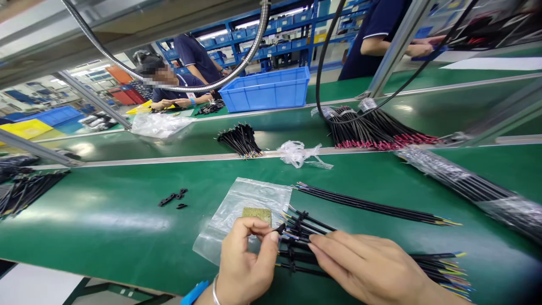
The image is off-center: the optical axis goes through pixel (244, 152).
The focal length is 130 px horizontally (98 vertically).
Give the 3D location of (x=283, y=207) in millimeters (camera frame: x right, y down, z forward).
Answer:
(94, 174, 319)

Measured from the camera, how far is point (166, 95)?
3.658ft

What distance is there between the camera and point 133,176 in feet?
1.69

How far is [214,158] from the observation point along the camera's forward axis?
51.6cm

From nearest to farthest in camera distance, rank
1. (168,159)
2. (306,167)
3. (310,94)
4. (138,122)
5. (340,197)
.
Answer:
(340,197) → (306,167) → (168,159) → (138,122) → (310,94)

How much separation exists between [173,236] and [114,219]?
23.0 cm

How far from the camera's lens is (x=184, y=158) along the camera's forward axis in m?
0.55

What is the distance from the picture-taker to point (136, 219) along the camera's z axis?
0.38 meters

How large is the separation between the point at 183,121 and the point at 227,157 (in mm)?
540

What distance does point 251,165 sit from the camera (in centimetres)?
44.7

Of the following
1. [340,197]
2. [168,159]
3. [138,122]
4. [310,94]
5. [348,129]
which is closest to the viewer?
[340,197]

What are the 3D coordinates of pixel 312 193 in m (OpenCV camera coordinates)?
(0.169, 0.134, 0.328)

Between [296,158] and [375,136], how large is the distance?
0.26 m

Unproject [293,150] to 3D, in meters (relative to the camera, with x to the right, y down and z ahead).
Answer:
(0.155, -0.007, 0.421)

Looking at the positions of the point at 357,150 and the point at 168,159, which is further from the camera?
the point at 168,159

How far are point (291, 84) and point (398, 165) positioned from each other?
574mm

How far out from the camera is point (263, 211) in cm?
31.5

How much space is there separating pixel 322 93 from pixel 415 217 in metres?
1.52

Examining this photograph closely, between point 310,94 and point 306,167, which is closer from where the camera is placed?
point 306,167

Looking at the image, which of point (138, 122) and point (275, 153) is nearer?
point (275, 153)

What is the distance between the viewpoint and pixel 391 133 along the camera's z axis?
1.385 feet

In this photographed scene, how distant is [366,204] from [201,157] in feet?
1.71

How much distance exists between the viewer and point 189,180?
1.482 ft
